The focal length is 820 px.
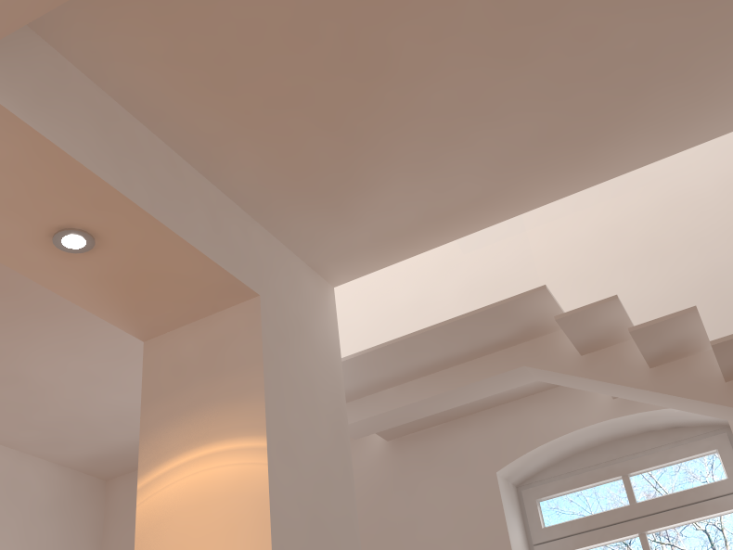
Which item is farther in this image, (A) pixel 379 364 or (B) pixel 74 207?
(A) pixel 379 364

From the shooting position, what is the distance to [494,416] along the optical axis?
4891mm

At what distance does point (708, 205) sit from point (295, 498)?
310 cm

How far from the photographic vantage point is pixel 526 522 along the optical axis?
4.87m

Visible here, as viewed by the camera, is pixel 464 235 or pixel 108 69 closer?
pixel 108 69

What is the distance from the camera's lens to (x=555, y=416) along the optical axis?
470 centimetres

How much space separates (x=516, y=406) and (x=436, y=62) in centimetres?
244

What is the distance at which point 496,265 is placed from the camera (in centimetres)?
536

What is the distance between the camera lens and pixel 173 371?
361 cm

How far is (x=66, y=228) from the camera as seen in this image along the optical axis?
3055 mm

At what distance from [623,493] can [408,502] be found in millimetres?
2311

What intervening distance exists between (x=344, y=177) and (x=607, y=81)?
1170mm

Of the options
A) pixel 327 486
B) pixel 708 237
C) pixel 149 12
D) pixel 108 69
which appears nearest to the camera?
pixel 149 12

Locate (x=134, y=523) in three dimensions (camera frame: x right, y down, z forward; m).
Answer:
(-1.62, 1.74, 5.85)

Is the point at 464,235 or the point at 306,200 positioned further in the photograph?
the point at 464,235

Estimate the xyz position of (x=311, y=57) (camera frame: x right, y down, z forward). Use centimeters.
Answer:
(-20, -80, 302)

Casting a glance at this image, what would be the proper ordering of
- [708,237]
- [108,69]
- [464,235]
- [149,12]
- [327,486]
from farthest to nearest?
[708,237], [464,235], [327,486], [108,69], [149,12]

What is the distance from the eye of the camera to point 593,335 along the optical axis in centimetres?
390

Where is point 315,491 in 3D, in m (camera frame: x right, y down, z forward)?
(-0.21, 0.89, 3.40)

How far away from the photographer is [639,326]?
3.52m

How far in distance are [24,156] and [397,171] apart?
4.98ft

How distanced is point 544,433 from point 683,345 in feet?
4.02

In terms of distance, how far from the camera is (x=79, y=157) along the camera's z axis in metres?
2.78
